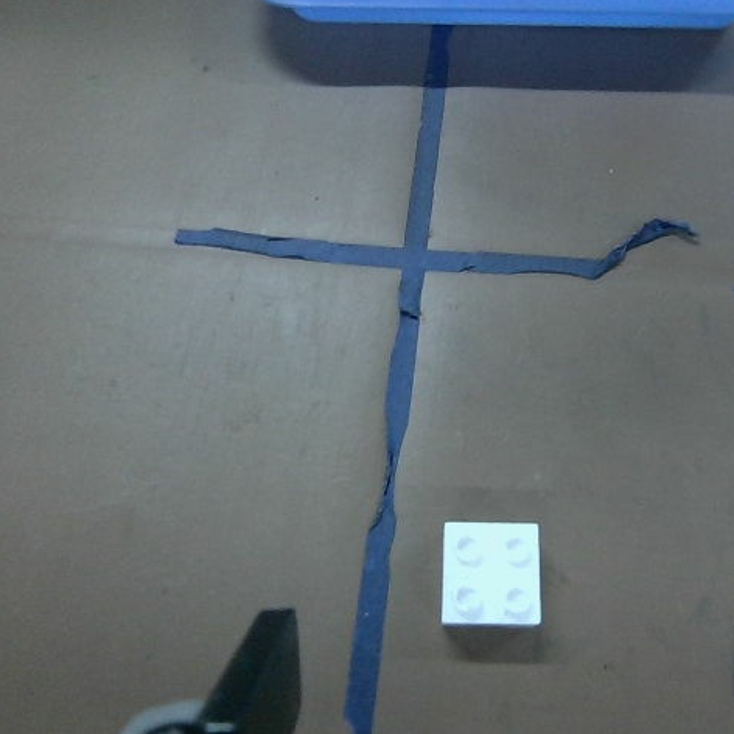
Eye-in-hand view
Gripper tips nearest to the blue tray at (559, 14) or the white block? Should be the white block.
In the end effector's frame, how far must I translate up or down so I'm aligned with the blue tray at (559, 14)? The gripper should go 7.7 inches up.
